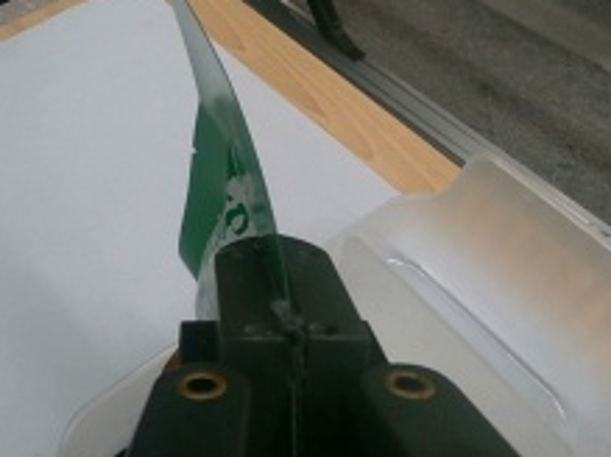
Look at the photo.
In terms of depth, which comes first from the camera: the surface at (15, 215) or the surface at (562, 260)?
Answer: the surface at (562, 260)
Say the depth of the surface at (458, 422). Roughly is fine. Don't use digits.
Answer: sixty-six millimetres
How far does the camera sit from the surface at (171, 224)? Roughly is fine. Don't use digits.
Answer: three hundred sixty millimetres
